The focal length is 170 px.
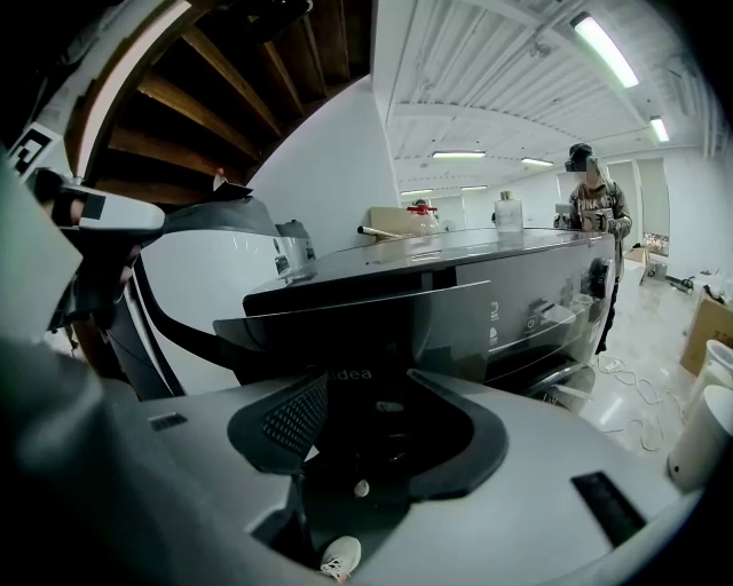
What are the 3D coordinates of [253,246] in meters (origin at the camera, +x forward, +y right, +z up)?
(0.373, -0.278, 0.099)

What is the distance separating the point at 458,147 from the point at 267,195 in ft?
12.594

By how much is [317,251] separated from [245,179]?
0.947 m

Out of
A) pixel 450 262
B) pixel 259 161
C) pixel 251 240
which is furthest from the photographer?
pixel 259 161

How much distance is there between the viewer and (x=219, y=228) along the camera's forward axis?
29.1cm

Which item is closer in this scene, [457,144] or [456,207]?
[457,144]

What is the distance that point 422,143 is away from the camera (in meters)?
2.686

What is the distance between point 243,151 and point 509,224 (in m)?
1.637

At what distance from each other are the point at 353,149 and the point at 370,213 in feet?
1.988

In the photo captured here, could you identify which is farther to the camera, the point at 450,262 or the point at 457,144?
the point at 457,144

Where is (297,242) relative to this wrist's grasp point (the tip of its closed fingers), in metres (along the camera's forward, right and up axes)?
(0.907, -0.428, 0.335)

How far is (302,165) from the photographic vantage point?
1260mm

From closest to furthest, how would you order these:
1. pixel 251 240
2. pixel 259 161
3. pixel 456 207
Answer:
pixel 251 240 → pixel 259 161 → pixel 456 207

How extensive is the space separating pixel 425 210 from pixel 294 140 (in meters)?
1.312

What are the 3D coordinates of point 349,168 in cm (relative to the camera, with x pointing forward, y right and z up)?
(133.1, -15.0, 103.5)

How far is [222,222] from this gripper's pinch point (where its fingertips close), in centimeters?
41.3

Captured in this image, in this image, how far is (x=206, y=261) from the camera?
27.4cm

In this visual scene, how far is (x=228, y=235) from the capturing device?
1.008ft

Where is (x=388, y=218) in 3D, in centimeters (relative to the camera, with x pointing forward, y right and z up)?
(140.0, 18.5, 58.8)

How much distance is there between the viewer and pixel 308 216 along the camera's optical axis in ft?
4.617

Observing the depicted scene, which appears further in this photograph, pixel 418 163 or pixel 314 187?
pixel 418 163

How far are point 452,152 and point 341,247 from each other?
10.292 feet

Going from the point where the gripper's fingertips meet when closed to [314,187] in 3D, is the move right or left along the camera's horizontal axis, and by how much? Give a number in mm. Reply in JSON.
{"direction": "left", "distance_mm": 448}

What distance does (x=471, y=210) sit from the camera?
542.4 cm

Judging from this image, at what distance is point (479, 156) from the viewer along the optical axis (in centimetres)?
266.0

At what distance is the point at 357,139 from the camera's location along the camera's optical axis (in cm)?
125.4
